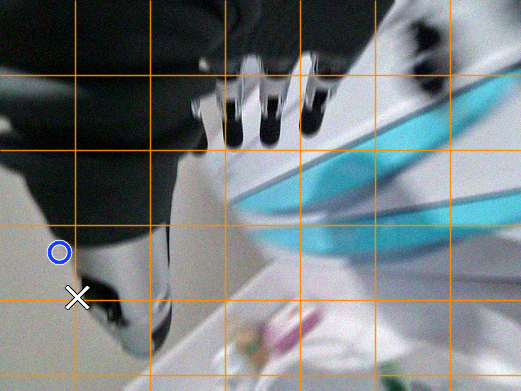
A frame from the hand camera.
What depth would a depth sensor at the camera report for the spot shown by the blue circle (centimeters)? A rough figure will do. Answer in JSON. {"answer_cm": 63}
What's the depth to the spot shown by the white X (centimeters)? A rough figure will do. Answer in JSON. {"answer_cm": 63}
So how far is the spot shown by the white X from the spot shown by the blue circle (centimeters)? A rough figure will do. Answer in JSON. {"answer_cm": 12}
